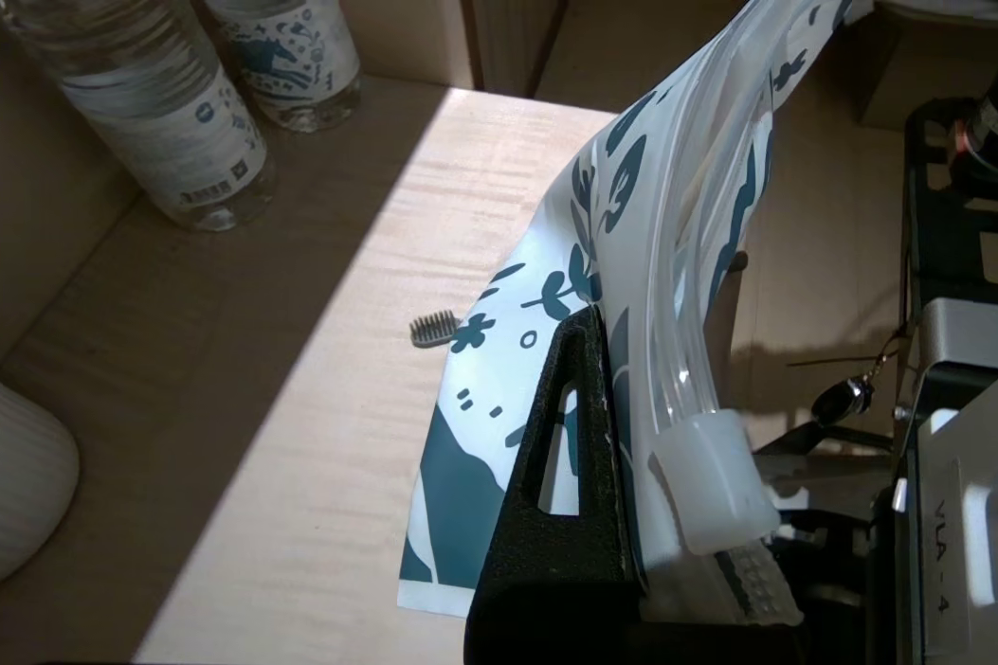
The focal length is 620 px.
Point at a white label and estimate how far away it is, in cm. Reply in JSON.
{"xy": [192, 150], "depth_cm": 30.8}
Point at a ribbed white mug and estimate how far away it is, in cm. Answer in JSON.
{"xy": [7, 443], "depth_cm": 24.5}
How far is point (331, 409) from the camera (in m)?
0.299
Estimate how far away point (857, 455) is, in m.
0.840
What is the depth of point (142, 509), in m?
0.276
